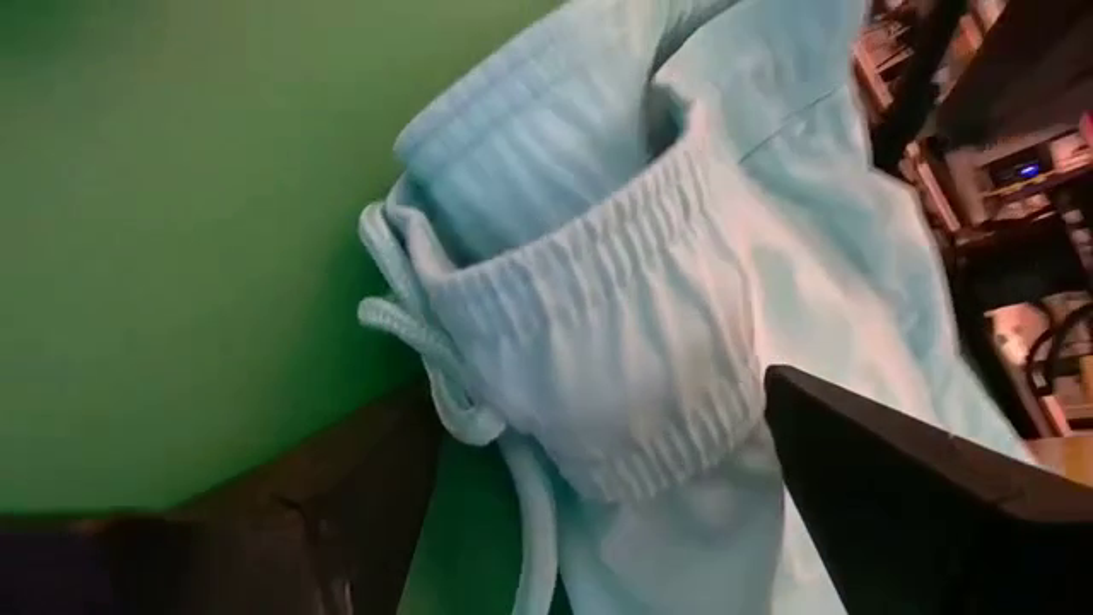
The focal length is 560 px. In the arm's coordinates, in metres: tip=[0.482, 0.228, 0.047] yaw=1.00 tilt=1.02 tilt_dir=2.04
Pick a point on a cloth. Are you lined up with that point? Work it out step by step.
Cloth: pixel (642, 238)
Spot straight below the gripper: (596, 402)
Offset right in the picture ≈ -0.010 m (as if seen from straight overhead; perspective puts the point's pixel right of the landing spot)
Offset up in the picture ≈ 0.022 m
Picture right, in the arm's axes = (cos(yaw), sin(yaw)) = (cos(1.00), sin(1.00)) = (0.540, 0.841)
Picture up, in the arm's axes = (-sin(yaw), cos(yaw)) = (-0.841, 0.540)
Move = offset right × picture right + offset up × picture up = -0.010 × (0.540, 0.841) + 0.022 × (-0.841, 0.540) = (-0.024, 0.003) m
Target = tip + move = (0.482, 0.228) + (-0.024, 0.003) = (0.458, 0.231) m
Length of the move = √((-0.024)² + 0.003²) = 0.024 m
Lined up (within 0.02 m)? 0.024 ≥ 0.02, so no
